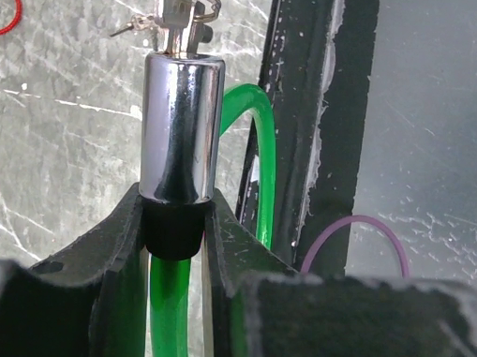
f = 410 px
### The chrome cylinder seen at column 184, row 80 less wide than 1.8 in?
Yes

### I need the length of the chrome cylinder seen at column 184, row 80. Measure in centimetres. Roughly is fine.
Roughly 4 cm

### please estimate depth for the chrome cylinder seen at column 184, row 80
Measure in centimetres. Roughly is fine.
Roughly 10 cm

